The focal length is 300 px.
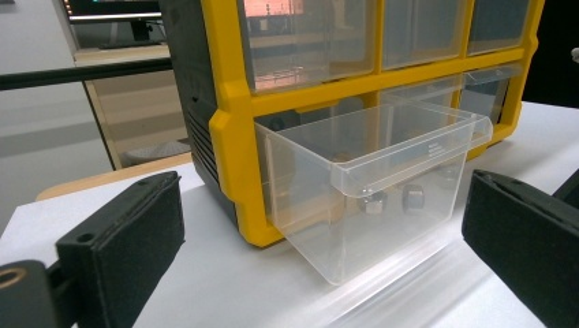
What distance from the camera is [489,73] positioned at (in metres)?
0.318

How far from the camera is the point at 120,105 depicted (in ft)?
4.067

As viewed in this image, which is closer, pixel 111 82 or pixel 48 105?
pixel 48 105

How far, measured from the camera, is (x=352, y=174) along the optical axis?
0.131 m

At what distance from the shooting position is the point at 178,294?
7.84 inches

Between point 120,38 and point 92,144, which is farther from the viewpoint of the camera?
point 120,38

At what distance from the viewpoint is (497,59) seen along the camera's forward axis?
322mm

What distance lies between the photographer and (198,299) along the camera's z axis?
7.64 inches

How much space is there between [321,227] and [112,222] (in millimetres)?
122

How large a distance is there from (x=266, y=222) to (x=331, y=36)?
143mm

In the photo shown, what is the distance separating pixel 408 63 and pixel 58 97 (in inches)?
49.68

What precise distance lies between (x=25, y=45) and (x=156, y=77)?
42.9cm

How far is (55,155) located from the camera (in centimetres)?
112.2

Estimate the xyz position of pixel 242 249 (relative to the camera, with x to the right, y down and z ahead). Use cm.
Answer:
(-3.7, 6.9, 23.7)

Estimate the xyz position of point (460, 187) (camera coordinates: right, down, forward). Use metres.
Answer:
(0.177, 0.025, 0.302)

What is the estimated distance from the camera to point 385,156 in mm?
139

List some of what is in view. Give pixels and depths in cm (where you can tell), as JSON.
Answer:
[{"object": "clear plastic drawer", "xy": [369, 185]}, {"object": "yellow organiser", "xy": [232, 137], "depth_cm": 18.3}]

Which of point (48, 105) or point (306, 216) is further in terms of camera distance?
point (48, 105)
